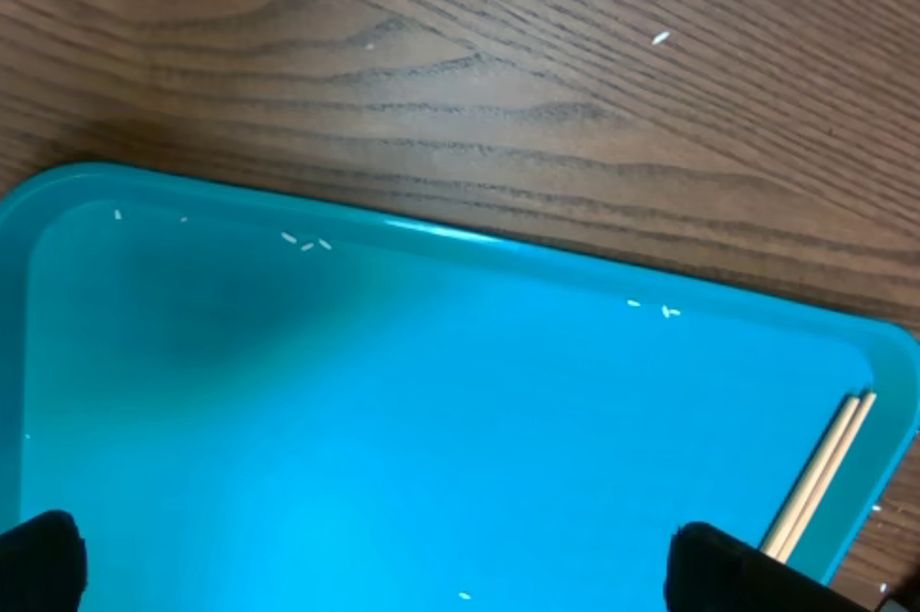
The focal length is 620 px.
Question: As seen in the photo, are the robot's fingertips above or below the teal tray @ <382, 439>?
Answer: below

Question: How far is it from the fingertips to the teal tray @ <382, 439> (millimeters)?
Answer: 179

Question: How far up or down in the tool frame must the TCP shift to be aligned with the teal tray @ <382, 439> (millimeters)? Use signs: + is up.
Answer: -93

